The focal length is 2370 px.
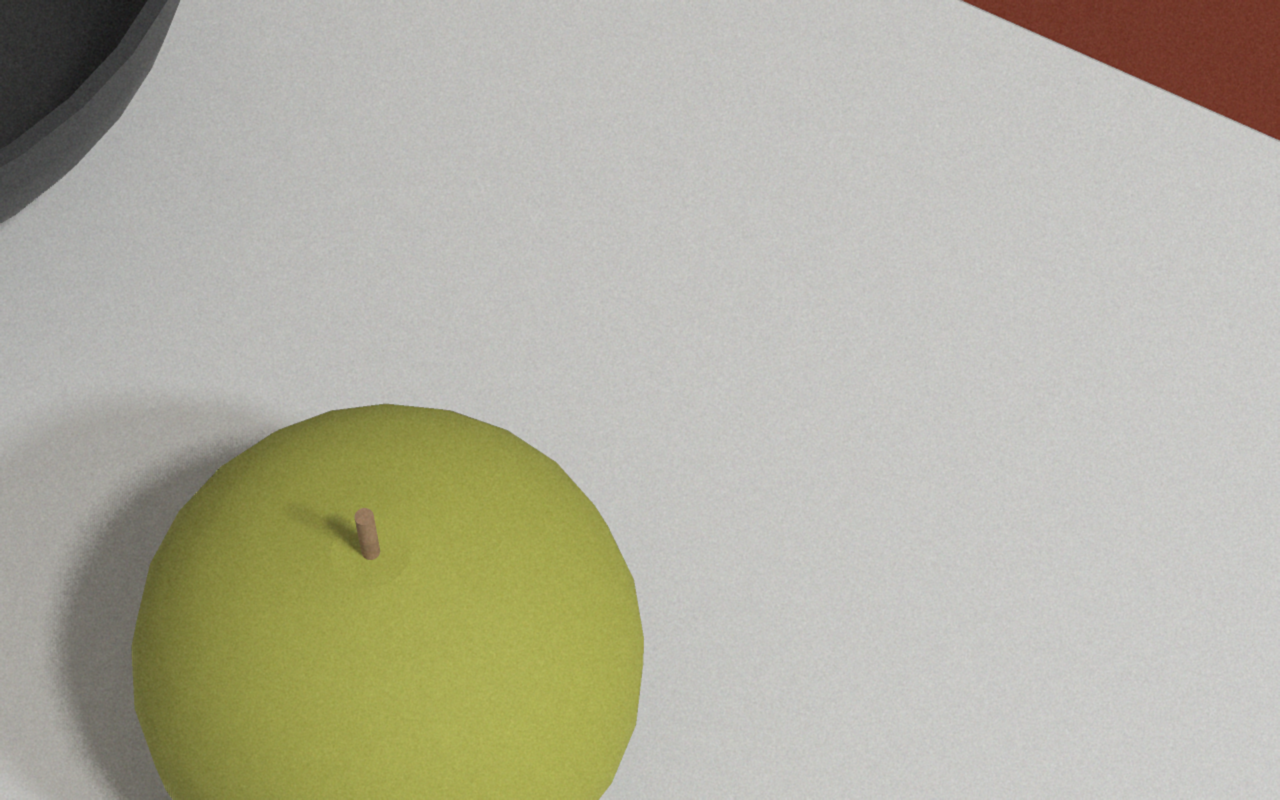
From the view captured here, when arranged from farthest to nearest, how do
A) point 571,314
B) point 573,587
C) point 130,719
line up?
point 571,314 → point 130,719 → point 573,587

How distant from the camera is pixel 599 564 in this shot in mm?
330

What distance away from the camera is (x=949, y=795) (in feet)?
1.21

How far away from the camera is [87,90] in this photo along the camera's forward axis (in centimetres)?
37.3

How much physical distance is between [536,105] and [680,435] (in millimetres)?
74

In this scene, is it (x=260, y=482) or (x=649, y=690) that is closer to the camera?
(x=260, y=482)

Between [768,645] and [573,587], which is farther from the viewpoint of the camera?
[768,645]

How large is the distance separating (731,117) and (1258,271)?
99 millimetres

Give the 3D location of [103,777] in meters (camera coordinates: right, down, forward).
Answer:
(-0.084, 0.059, 0.370)

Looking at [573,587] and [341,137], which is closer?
[573,587]

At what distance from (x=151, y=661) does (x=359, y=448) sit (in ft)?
0.13

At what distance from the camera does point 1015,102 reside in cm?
43.8

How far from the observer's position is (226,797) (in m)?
0.32

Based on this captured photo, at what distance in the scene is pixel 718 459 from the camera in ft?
1.31

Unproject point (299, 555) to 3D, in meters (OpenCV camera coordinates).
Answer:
(-0.045, 0.021, 0.315)

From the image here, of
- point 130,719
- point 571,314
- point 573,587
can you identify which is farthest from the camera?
point 571,314

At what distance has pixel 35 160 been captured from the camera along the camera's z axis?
37.2cm

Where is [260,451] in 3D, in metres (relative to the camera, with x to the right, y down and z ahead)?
(-0.053, 0.007, 0.333)

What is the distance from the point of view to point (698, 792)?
1.212 ft

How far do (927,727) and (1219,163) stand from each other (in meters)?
0.13

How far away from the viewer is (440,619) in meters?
0.31

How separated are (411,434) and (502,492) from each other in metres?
0.02
